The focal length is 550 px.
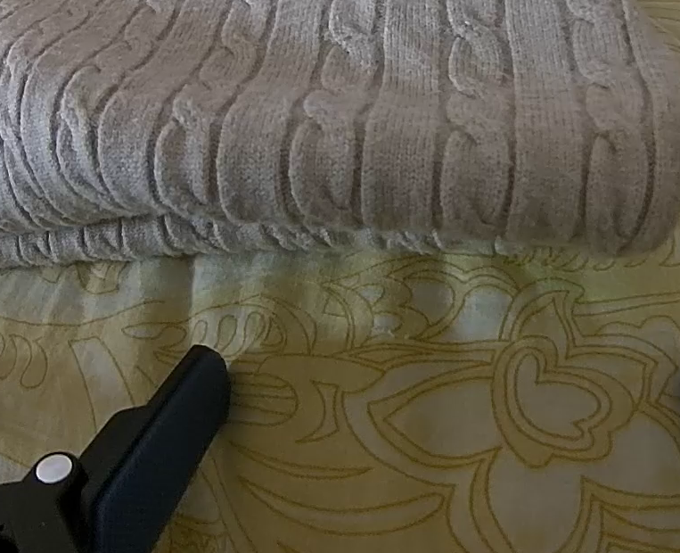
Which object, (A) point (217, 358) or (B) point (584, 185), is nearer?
(B) point (584, 185)

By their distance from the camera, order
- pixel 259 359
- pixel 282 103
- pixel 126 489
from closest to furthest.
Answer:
pixel 126 489 → pixel 282 103 → pixel 259 359

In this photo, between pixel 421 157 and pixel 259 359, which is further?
pixel 259 359

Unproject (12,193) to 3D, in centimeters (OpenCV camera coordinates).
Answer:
(-8.6, -1.7, 12.3)

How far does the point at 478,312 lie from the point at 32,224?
0.115 m

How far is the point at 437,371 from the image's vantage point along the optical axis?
4.55 inches

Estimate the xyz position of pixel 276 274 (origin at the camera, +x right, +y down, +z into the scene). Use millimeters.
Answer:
(-16, 0, 135)

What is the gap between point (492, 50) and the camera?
10.4 centimetres

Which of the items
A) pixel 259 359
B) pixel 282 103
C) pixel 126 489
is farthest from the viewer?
pixel 259 359

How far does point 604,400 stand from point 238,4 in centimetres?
13.2

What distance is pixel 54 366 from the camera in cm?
13.2

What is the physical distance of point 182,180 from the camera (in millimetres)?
101

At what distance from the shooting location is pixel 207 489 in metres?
0.110

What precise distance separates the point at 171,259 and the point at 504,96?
0.094 m

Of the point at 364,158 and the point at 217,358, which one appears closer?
the point at 364,158

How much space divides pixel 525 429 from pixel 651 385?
29 millimetres

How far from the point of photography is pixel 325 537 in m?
0.101

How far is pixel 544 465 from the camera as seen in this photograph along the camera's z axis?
10.0cm

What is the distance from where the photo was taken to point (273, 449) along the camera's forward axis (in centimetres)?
11.3

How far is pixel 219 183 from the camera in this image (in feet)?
0.331

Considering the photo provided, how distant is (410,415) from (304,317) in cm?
3.4

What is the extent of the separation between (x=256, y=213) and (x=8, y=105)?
7.3 cm

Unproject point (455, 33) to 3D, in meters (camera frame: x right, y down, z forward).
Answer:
(0.024, -0.053, 0.110)
